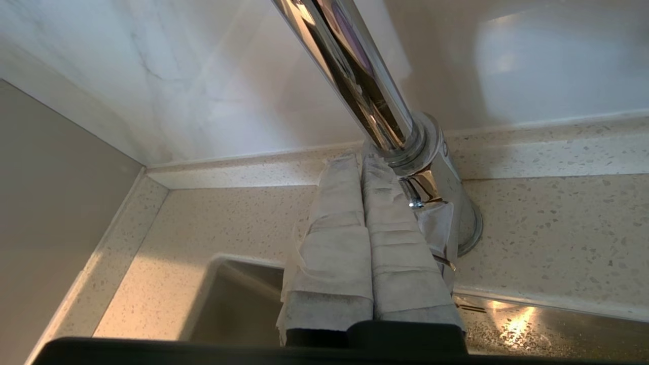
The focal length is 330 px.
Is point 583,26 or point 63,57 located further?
point 63,57

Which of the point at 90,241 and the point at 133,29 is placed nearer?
the point at 133,29

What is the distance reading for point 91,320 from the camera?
412 millimetres

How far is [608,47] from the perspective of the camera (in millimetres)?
160

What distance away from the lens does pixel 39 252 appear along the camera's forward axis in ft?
1.287

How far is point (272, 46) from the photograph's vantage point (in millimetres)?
218

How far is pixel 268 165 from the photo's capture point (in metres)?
0.352

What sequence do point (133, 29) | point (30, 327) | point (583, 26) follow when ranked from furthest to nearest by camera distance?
point (30, 327) > point (133, 29) > point (583, 26)

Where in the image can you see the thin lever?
(444, 261)

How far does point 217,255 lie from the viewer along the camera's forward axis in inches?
14.87

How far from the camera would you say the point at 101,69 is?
0.963 ft

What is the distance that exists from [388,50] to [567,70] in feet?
0.323

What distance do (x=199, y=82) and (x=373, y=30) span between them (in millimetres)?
157

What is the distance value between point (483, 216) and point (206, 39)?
23.8 centimetres

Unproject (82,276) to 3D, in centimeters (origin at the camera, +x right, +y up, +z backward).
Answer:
(-31.7, -12.2, -42.2)

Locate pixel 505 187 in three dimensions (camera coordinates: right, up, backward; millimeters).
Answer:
(136, -4, -244)

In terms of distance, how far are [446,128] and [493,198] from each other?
0.215 ft

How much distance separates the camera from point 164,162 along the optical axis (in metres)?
0.452
